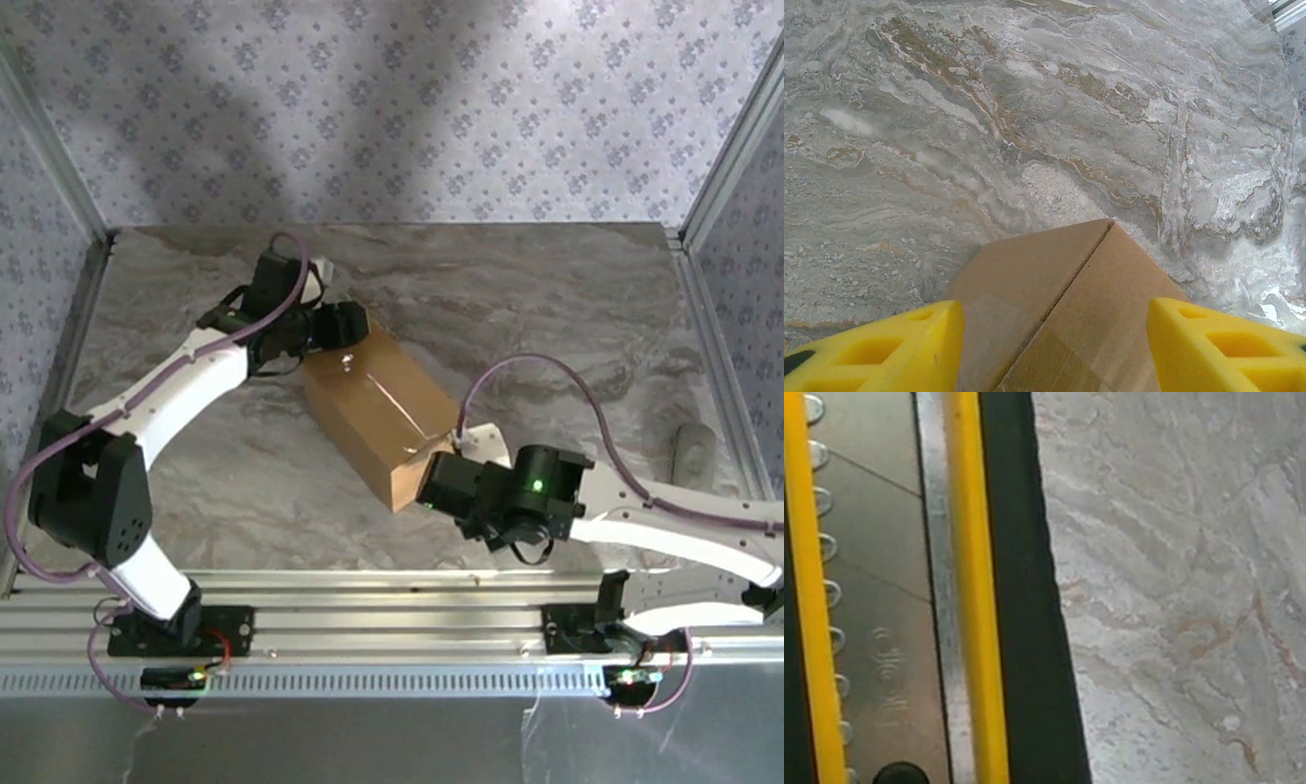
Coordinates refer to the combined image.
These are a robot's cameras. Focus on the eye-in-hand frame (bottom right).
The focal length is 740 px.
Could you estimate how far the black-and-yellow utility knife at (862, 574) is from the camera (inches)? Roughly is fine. 3 in
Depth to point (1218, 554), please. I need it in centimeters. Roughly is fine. 25 cm
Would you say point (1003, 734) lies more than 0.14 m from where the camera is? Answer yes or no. no
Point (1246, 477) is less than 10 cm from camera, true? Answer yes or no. no
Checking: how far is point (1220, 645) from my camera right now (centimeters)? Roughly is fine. 26 cm
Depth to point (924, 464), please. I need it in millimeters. 72 mm
